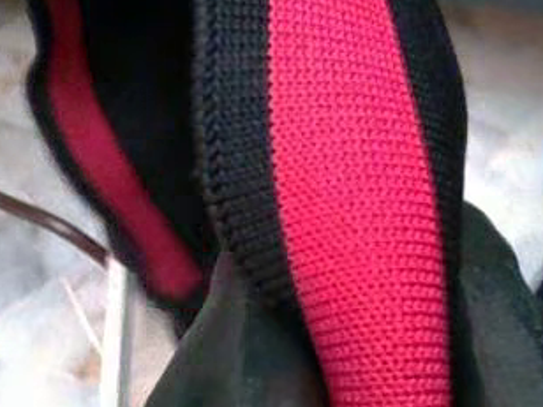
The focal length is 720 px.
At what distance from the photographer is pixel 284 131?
2.48 inches

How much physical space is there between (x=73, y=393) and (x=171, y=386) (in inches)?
32.91

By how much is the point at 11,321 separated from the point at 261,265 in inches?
36.19

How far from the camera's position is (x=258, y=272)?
0.062 metres

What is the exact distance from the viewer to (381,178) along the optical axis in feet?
0.203

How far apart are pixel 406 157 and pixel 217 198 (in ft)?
0.055

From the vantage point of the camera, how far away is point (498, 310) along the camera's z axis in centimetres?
6.2

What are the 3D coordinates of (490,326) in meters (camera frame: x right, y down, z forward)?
(0.019, 0.010, 0.060)

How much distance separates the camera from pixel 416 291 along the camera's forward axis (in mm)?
59

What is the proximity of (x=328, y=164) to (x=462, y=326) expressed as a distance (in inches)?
0.71

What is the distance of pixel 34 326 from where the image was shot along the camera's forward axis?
0.900 meters

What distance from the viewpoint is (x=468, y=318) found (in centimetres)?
6.2

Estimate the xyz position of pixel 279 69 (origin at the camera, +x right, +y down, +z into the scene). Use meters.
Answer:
(0.001, -0.012, 0.065)

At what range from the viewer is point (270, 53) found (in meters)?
0.066

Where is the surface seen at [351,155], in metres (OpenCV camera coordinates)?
(0.007, -0.004, 0.062)

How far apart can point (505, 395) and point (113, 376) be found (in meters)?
0.630

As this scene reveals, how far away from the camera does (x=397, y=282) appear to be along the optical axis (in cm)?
5.9
